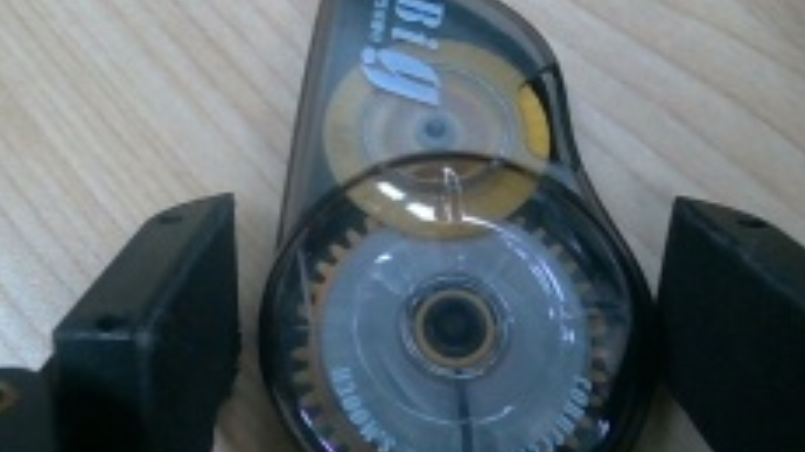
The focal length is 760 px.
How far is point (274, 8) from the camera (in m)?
0.127
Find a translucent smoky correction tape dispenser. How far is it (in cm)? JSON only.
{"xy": [460, 366], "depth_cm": 8.2}
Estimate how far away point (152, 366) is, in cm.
6.5
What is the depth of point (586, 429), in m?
0.081
